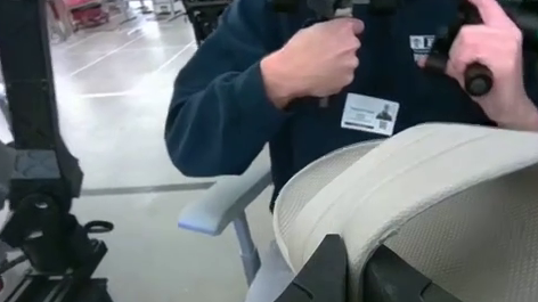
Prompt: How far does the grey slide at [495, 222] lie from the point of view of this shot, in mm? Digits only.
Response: 140

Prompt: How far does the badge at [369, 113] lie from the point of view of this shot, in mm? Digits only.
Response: 648

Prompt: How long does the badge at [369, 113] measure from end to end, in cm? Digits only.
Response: 9

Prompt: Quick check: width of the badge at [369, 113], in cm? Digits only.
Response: 6

